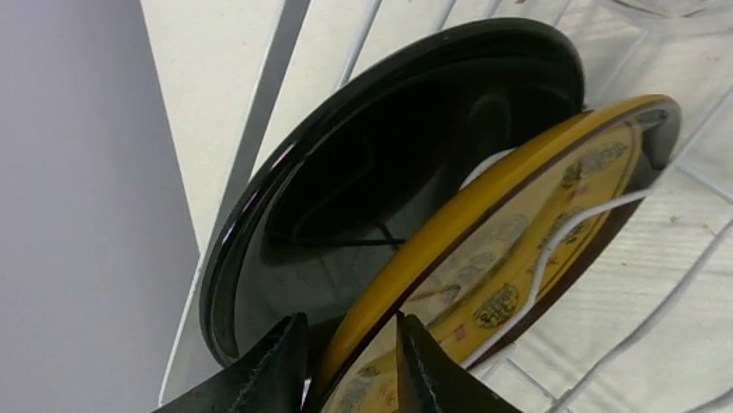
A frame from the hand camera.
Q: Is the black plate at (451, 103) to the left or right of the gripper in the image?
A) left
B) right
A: B
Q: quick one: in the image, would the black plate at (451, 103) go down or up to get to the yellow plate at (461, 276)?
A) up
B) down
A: B
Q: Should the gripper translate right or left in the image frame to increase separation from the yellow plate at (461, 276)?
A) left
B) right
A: A
